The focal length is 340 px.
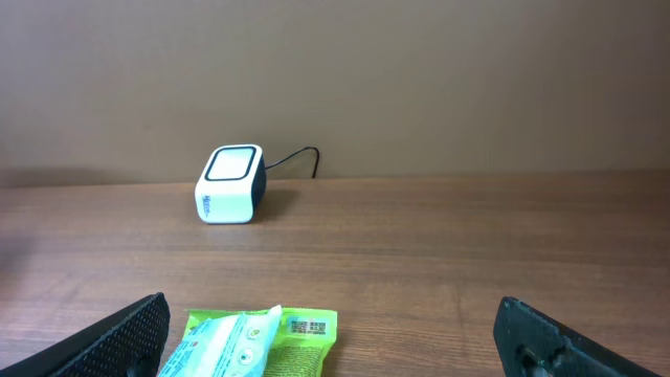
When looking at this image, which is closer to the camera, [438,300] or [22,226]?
[438,300]

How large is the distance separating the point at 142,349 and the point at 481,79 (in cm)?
57.5

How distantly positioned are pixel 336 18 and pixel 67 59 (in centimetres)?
50.2

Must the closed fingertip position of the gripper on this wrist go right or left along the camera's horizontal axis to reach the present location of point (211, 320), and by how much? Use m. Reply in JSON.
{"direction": "left", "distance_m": 0.099}

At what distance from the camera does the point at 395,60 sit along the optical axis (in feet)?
1.78

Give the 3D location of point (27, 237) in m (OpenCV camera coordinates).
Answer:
(-0.493, 0.081, 0.545)

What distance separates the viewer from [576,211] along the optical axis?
465mm

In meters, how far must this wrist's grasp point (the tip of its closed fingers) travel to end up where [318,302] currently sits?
0.28

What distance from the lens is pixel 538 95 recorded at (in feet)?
1.76

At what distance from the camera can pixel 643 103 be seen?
1.704 feet

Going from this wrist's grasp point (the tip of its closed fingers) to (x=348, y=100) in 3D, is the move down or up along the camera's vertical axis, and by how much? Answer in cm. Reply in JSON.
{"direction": "up", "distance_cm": 18.4}

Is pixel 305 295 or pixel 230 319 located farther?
pixel 305 295

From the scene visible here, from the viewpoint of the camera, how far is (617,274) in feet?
1.15

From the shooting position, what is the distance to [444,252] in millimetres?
409

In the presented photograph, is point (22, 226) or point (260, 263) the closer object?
point (260, 263)

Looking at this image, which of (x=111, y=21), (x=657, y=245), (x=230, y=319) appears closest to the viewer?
(x=230, y=319)

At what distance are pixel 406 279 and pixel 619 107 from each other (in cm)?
45.7

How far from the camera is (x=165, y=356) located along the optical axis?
30.9cm

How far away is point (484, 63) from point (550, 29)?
9.7 centimetres

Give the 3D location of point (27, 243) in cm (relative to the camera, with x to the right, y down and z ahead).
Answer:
(-47.7, 8.8, 52.7)

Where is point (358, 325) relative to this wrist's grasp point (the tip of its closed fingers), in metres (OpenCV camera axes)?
(0.026, 0.097, 0.229)

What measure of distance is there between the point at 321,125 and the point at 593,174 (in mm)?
462

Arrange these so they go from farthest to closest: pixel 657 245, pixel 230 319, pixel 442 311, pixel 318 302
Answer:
pixel 657 245 > pixel 318 302 > pixel 442 311 > pixel 230 319

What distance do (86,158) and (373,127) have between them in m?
0.60

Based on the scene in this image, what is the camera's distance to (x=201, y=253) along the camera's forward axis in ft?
1.50

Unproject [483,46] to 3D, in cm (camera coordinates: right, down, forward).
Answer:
(23.1, -21.5, 51.5)

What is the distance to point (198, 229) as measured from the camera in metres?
0.51
